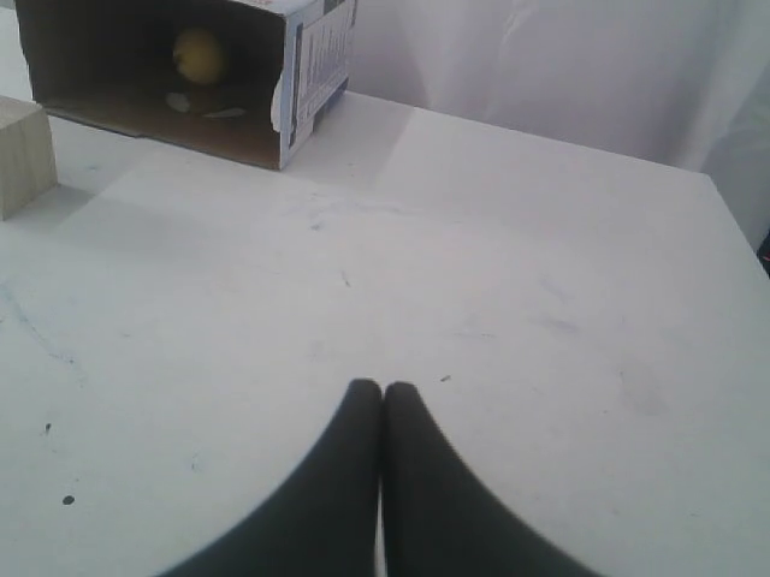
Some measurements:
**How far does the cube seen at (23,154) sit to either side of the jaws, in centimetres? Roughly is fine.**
left: 25 centimetres

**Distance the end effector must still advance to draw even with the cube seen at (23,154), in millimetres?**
321 millimetres

